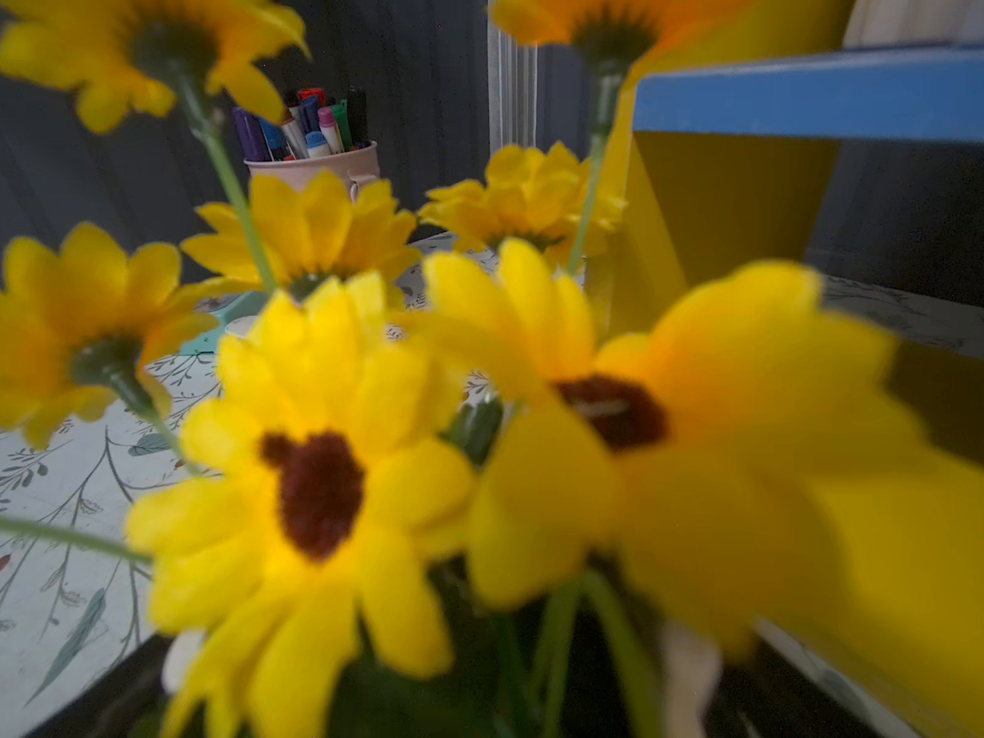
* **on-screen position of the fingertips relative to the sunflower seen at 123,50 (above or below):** Below.
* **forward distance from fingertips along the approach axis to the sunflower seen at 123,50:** 3.4 cm.
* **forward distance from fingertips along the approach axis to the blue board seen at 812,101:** 5.5 cm.
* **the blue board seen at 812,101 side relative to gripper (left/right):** Right.
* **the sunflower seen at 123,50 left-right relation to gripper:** Left.
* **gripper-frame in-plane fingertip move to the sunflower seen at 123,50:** Left by 6.6 cm, up by 10.3 cm.
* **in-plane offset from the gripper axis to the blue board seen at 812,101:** Right by 8.5 cm, up by 9.6 cm.
